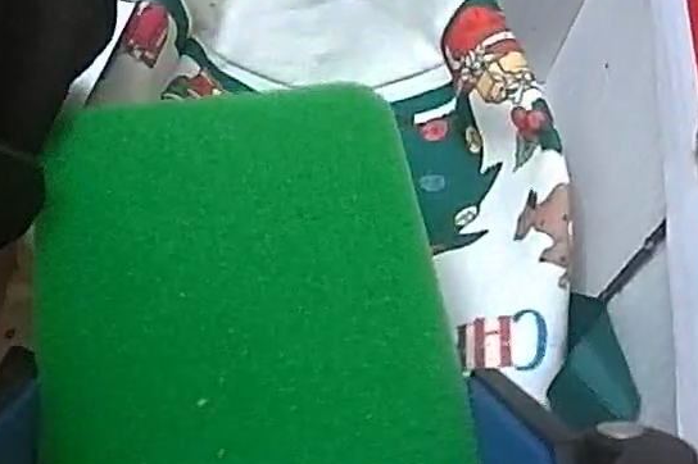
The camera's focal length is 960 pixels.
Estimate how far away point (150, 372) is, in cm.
13.7
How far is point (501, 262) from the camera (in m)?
0.198
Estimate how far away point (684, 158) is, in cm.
16.2
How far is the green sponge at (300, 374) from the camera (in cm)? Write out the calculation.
True span ≈ 6.2 cm
Endpoints: (40, 383), (458, 369)
Span in the image = √((458 − 40)² + (383 − 369)²) = 418 px
Depth = focal length × true span ÷ span in the image = 960 × 6.2 ÷ 418 = 14.2 cm
